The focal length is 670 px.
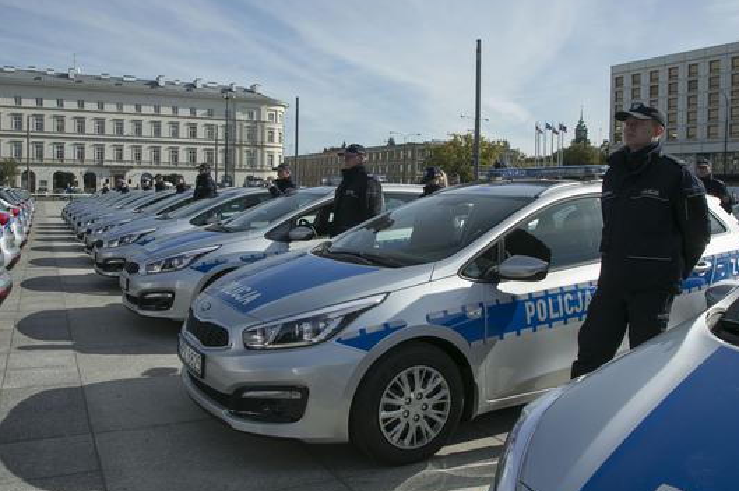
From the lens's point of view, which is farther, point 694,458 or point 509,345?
point 509,345

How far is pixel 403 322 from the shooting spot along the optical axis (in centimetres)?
345

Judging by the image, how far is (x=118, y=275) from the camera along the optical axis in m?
8.97

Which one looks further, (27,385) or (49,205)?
(49,205)

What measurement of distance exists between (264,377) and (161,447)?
956 millimetres

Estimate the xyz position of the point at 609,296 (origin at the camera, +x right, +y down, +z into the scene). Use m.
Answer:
(1.32, 0.28, 3.72)

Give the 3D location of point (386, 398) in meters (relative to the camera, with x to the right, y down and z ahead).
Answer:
(0.08, 0.79, 3.45)

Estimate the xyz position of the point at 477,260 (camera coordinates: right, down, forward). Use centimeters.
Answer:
(62, 8, 387)

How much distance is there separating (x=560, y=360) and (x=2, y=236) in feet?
22.3

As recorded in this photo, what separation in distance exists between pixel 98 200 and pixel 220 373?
22.8 metres

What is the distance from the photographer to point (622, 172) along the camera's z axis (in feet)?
12.5

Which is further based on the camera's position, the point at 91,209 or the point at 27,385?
the point at 91,209

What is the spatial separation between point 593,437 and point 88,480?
2.60m

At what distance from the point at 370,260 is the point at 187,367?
1.27 meters

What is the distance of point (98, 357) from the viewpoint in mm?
5640

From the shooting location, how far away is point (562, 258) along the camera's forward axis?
4.22 metres

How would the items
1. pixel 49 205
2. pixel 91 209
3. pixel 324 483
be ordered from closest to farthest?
1. pixel 324 483
2. pixel 91 209
3. pixel 49 205

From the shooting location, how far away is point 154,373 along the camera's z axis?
205 inches

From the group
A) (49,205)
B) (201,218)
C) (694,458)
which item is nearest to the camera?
(694,458)

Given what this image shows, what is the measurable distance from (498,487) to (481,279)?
1.94 metres

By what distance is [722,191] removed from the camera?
33.5ft

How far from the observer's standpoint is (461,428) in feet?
13.6

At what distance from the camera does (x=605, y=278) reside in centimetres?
375
